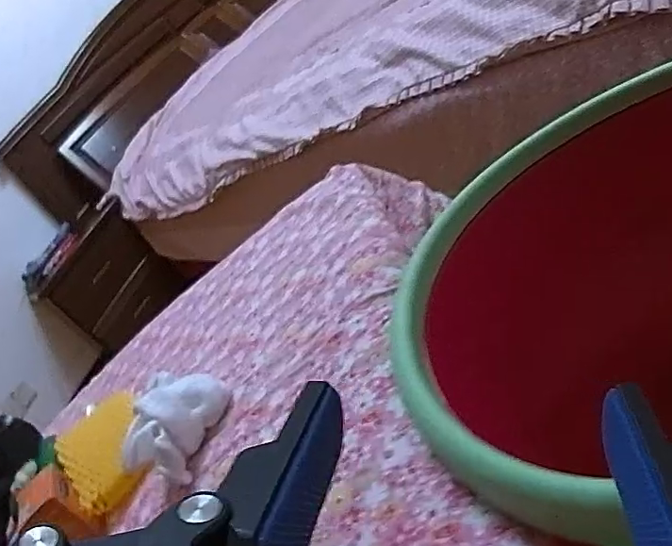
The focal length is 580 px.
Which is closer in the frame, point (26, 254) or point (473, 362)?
point (473, 362)

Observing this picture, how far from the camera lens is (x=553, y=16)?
0.653 m

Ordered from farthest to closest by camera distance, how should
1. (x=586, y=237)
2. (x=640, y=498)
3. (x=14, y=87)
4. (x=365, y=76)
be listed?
(x=14, y=87)
(x=365, y=76)
(x=586, y=237)
(x=640, y=498)

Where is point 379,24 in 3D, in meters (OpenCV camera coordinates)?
(0.075, -0.529, 1.174)

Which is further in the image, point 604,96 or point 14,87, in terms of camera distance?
point 14,87

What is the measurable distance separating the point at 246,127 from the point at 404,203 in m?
0.942

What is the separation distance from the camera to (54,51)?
7.002 feet

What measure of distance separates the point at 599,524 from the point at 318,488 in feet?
0.281

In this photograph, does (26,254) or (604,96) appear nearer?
(604,96)

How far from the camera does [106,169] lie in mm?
2156

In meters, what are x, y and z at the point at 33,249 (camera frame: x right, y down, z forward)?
(-1.216, -0.075, 2.094)

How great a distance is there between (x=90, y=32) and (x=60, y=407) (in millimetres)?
1510

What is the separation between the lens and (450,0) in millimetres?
848

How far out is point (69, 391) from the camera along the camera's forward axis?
2.147 meters

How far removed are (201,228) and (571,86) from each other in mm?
1211

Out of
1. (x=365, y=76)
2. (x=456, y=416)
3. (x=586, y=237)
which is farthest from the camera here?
(x=365, y=76)

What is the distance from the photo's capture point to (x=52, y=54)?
6.974 ft

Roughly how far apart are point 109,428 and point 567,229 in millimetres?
334

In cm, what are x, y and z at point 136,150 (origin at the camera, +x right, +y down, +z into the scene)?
(-75.9, -43.4, 205.1)

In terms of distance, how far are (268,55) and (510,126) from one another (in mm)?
1337

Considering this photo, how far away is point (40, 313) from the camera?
6.899ft

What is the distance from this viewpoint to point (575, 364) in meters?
0.318

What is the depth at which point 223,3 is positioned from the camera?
2.510 metres
